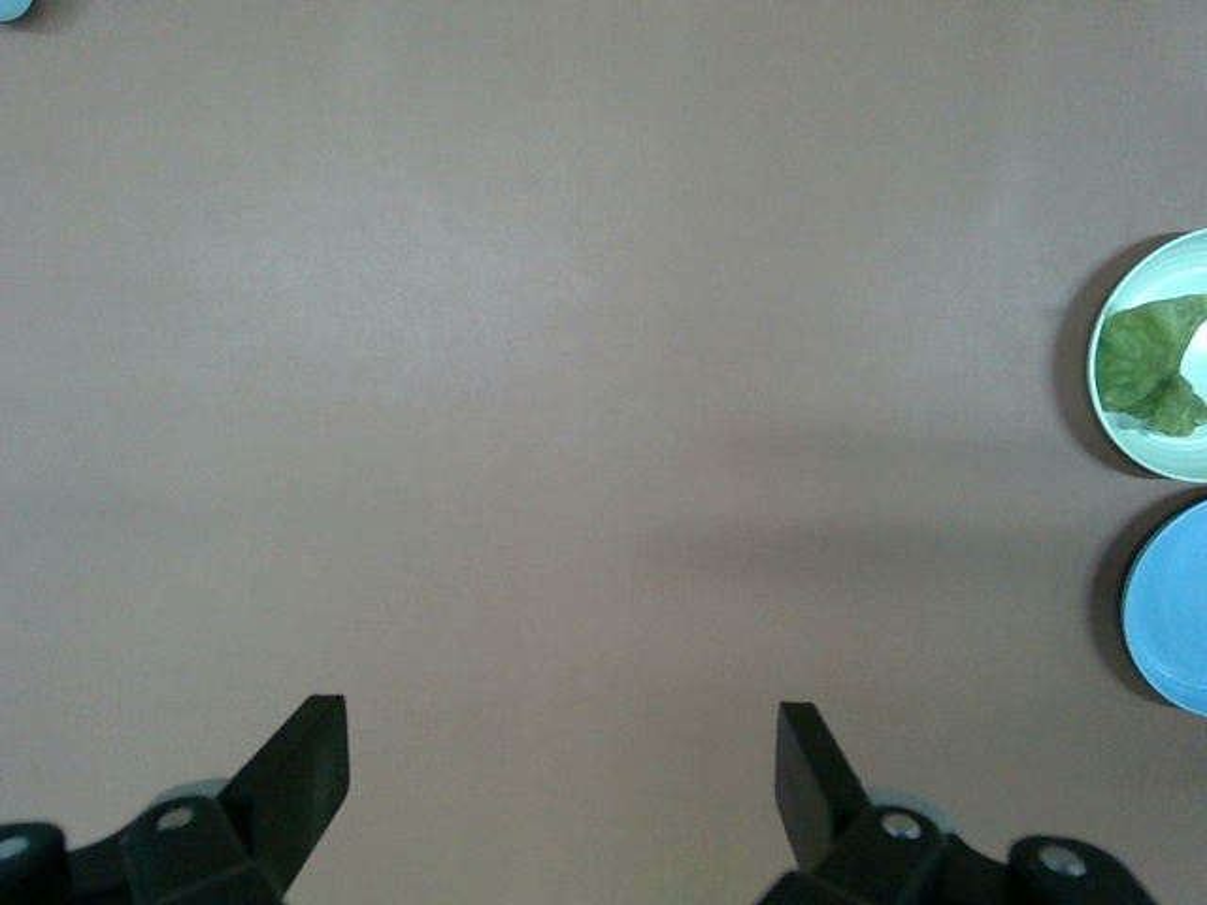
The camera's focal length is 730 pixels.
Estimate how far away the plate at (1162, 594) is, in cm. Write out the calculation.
Real size: about 14.8 cm
Edge pixels: (1164, 525), (1164, 696)
Size in pixels = 696 - 525 = 171 px
Distance from the camera = focal length * real size / size in pixels = 730 * 14.8 / 171 = 63.2 cm
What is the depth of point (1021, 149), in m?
0.57
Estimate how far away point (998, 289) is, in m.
0.59
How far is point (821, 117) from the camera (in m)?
0.57
